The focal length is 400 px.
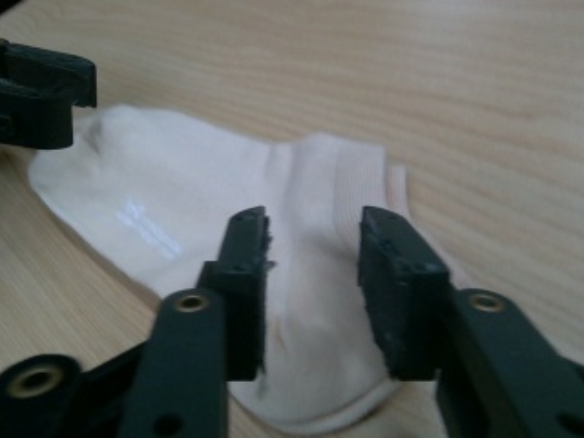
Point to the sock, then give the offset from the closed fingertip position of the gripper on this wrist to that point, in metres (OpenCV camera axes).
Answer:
[198,199], offset (-0.045, -0.014, 0.049)

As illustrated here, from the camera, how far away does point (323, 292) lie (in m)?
0.10

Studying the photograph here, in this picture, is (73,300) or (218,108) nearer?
(73,300)

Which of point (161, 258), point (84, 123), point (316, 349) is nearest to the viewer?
point (316, 349)

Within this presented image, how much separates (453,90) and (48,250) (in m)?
0.19

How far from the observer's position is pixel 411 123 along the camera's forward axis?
166 mm

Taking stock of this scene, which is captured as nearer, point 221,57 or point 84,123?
point 84,123

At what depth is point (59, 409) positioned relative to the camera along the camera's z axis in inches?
1.96

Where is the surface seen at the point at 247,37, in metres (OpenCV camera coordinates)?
(-0.027, -0.111, 0.240)

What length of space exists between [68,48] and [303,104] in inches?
8.71

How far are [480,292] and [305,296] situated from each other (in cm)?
4.5

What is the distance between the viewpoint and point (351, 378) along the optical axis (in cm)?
10.3

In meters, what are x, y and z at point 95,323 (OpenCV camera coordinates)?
(-0.073, 0.039, 0.145)

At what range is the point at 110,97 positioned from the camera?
0.785 ft

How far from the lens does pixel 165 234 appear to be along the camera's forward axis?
15.8 centimetres

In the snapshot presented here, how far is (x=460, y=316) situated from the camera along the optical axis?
6.6cm

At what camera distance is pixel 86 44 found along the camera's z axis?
294 mm

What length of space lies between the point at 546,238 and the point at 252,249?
98mm
